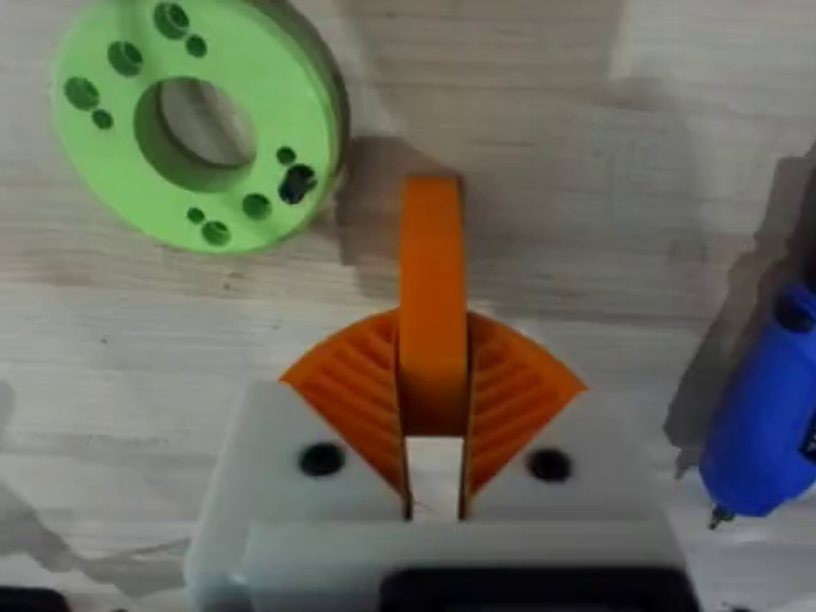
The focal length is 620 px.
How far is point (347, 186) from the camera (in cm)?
22.6
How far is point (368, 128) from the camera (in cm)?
21.3
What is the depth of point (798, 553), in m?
0.36
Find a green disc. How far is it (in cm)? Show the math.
Pixel: (206, 206)
Edge pixels: (56, 126), (342, 126)
Size in pixels = 342 - 56 = 286 px
Physical size ≈ 8.9 cm
Distance from the camera = focal length · physical size / size in pixels = 620 · 8.9 / 286 = 19.3 cm
